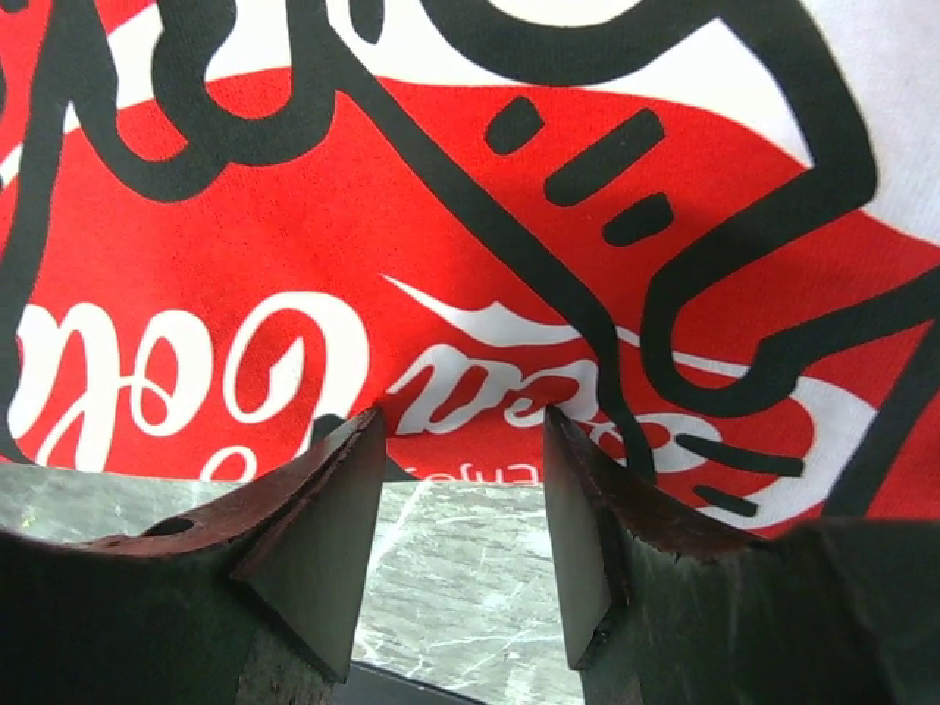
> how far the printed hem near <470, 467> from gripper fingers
13 millimetres
